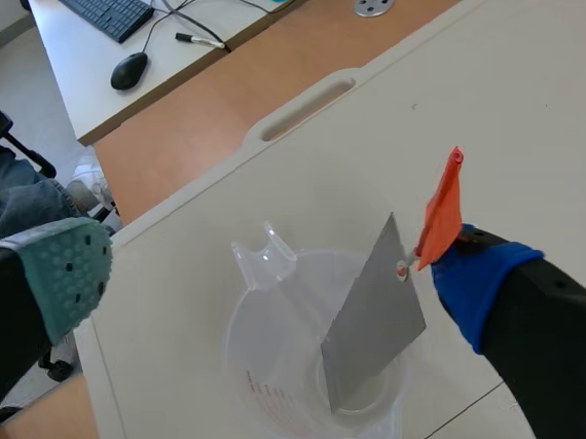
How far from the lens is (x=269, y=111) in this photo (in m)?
0.70

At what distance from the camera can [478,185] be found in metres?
0.29

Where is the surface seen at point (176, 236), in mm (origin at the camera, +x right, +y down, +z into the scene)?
(-99, 15, 344)

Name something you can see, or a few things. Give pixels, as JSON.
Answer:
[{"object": "metal plate", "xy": [375, 322]}]

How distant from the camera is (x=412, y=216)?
0.29 metres

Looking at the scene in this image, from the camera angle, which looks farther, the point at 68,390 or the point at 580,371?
the point at 68,390

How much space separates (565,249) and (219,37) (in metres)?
0.77

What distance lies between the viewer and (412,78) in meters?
0.35

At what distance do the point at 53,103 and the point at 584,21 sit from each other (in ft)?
8.04

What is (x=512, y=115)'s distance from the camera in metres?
0.31

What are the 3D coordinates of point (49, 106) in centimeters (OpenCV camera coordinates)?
(-130.5, -60.7, 219.1)

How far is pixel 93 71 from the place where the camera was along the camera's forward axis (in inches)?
35.95

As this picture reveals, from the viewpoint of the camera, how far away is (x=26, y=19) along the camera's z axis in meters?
2.64

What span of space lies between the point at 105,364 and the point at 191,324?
7.5 centimetres

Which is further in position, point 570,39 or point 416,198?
point 570,39

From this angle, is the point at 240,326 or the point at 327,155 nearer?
the point at 240,326

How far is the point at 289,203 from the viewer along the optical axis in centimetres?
32.8

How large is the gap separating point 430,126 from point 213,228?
0.20m
